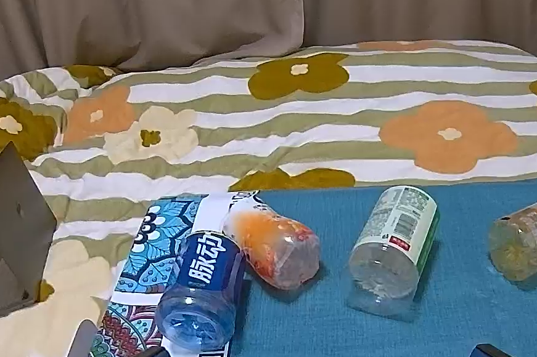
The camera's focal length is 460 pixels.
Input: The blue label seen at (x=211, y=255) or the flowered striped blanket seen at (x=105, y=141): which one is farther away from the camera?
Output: Looks like the flowered striped blanket.
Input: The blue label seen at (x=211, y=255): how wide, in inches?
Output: I'd put it at 1.7 inches.
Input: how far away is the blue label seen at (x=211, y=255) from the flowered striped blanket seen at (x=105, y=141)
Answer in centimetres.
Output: roughly 86.6 centimetres
